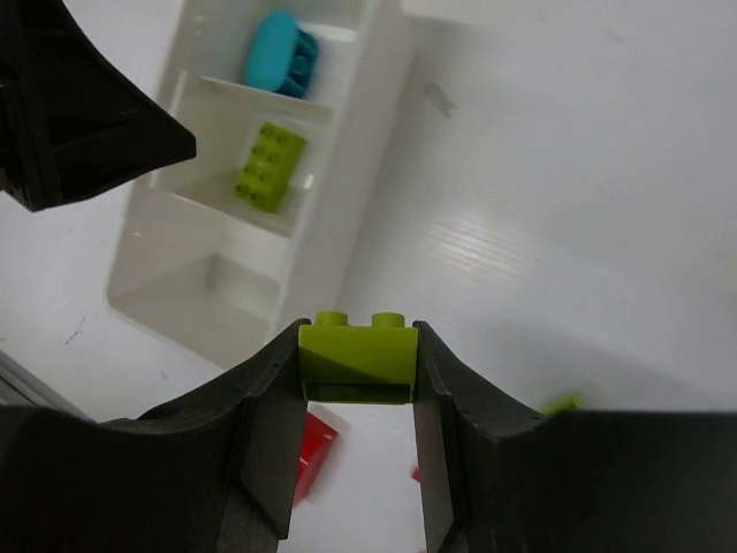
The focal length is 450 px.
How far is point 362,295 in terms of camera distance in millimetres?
342

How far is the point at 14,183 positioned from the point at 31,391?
42.0cm

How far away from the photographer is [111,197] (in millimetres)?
441

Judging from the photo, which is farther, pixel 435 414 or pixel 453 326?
pixel 453 326

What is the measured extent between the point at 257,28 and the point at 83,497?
38.0 centimetres

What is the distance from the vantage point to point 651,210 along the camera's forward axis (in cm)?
27.5

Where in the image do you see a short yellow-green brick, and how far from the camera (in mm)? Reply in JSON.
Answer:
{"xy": [357, 357], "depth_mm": 126}

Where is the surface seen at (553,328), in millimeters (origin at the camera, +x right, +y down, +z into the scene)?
(114, 36, 293)

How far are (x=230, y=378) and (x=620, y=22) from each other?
0.319 meters

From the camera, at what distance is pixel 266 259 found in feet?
1.222

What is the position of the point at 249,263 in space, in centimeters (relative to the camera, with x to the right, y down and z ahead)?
(-10.8, -0.8, 37.9)

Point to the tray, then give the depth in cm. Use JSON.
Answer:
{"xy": [346, 196], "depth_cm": 29.5}

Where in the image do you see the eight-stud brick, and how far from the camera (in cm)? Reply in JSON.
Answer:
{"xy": [271, 167], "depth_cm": 34.6}

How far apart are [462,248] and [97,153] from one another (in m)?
0.220

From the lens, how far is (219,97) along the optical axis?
0.340 metres

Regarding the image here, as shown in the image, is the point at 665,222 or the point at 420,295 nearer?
the point at 665,222

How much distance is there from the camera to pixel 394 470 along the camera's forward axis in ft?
1.085

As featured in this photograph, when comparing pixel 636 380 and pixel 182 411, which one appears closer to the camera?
pixel 182 411

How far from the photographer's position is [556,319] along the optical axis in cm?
29.3

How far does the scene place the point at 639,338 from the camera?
0.276m
